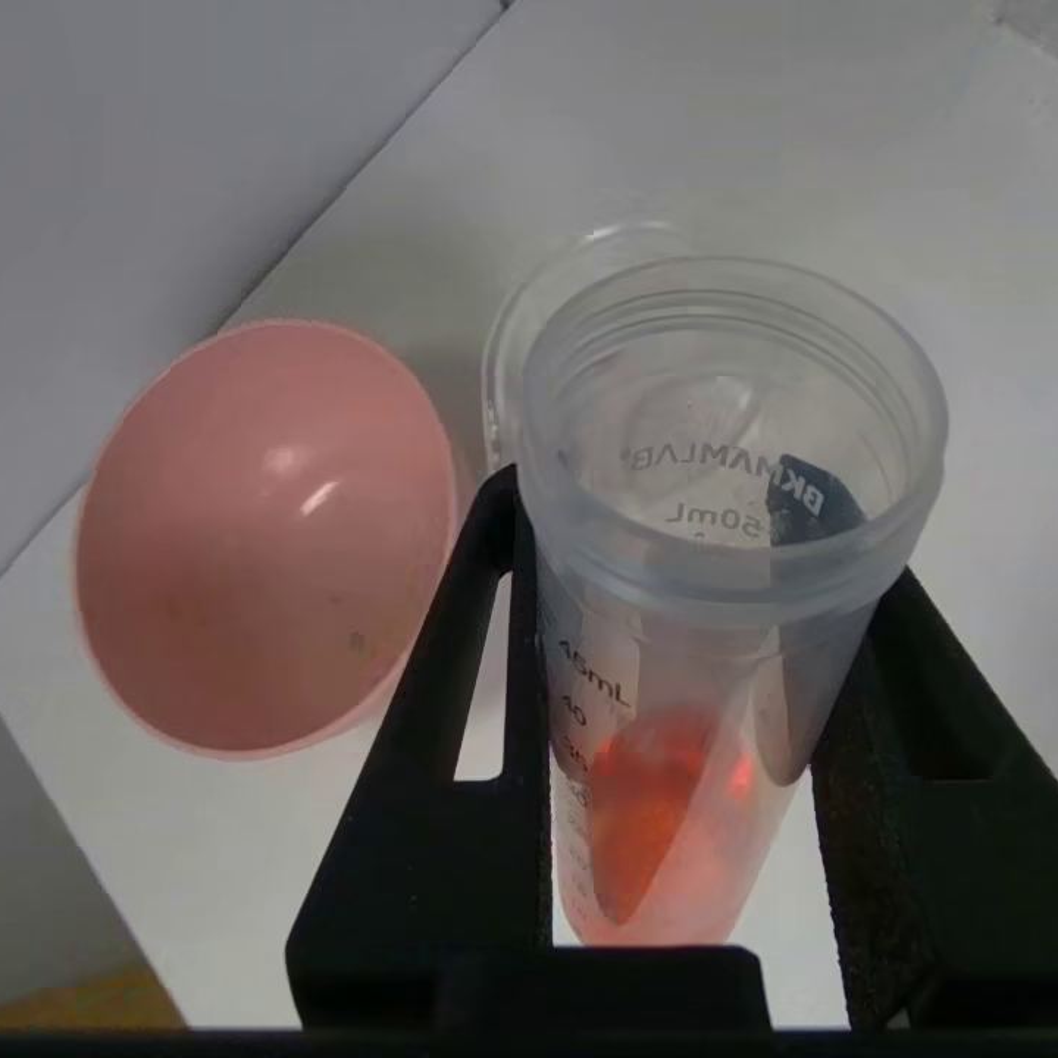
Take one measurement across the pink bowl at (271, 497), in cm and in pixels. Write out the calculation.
Physical size: about 14.9 cm
Edges: (179, 743), (344, 330)
Size in the image = sqrt((344 - 179)^2 + (743 - 330)^2) = 445 px
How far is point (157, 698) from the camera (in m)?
0.324
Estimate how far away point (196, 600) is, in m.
0.364
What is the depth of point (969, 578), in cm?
32.2
